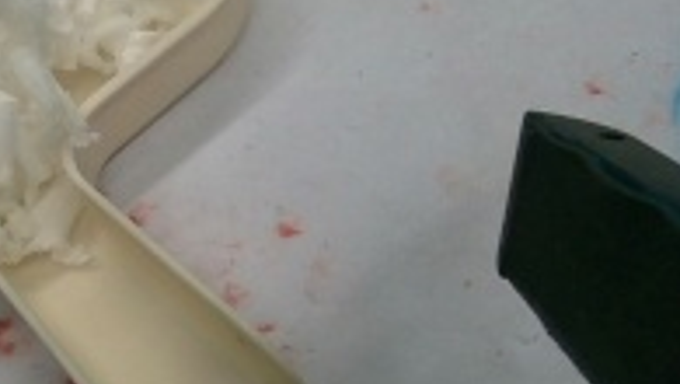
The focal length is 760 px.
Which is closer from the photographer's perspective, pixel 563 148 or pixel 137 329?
pixel 563 148

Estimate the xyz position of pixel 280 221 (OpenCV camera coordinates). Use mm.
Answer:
(-12, 6, 150)

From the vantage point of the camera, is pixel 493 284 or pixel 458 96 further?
pixel 458 96

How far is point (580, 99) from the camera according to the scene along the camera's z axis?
0.162 meters

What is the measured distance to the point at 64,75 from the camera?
0.161m

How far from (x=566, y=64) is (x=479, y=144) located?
0.027 meters

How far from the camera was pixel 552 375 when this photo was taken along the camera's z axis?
132mm

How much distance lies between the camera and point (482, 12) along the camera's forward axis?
176mm

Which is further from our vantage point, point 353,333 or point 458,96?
point 458,96

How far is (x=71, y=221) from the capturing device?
145 mm

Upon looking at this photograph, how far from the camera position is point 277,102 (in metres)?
0.166

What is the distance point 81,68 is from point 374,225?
2.88 inches

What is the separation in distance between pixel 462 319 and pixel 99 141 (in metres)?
0.078

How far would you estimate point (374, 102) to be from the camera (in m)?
0.164

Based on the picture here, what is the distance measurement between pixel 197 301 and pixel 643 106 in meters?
0.094

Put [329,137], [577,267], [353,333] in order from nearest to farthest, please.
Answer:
[577,267] < [353,333] < [329,137]

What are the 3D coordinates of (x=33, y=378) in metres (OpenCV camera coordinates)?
(-0.058, 0.035, 0.134)

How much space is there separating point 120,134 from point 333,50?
51 mm

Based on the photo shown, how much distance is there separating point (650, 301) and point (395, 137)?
0.266 ft

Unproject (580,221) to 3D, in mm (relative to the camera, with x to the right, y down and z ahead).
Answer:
(27, 3, 93)

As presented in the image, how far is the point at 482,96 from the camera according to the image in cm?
16.4

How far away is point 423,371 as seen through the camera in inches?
5.23

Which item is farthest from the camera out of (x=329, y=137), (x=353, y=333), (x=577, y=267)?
(x=329, y=137)
